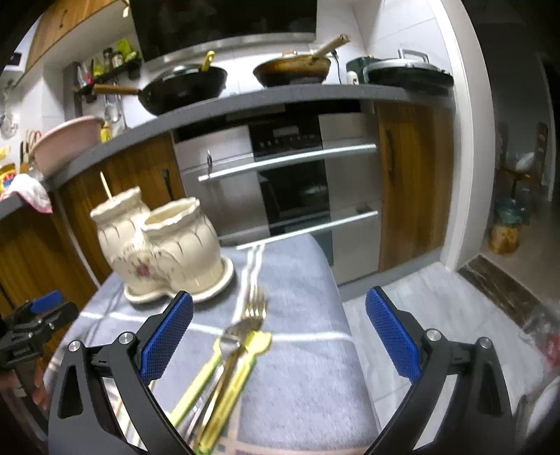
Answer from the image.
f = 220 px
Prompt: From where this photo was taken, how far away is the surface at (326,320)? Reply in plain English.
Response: In camera coordinates, the surface at (326,320) has a depth of 20.3cm.

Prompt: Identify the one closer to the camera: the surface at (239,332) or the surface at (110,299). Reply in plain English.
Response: Comparing how far the surface at (239,332) and the surface at (110,299) are from the camera, the nearer is the surface at (239,332).

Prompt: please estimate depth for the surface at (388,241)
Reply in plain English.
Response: The depth of the surface at (388,241) is 75.3cm.

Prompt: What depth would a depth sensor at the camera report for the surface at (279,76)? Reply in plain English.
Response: Looking through the camera, the surface at (279,76) is about 65.1cm away.

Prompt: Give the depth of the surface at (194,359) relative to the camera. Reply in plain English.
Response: The z-distance from the camera to the surface at (194,359) is 17.9cm.

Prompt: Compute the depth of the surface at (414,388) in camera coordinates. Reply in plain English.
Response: The z-distance from the camera to the surface at (414,388) is 4.1cm.

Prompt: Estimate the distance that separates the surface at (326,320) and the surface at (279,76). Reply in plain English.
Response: The estimated distance from the surface at (279,76) to the surface at (326,320) is 80.3cm.

